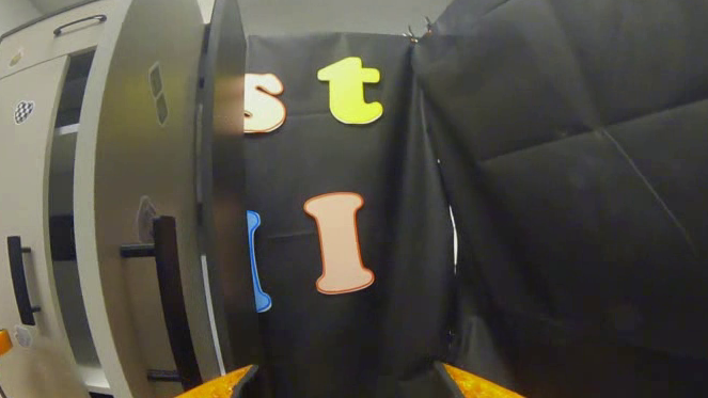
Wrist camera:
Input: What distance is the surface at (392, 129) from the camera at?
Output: around 1.055 meters
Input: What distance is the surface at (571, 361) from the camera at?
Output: around 0.480 meters
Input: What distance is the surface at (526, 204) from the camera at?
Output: around 0.607 meters
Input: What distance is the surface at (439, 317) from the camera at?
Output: around 0.915 meters
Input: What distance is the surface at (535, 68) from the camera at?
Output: around 0.541 meters
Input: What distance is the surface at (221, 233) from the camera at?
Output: around 0.407 meters
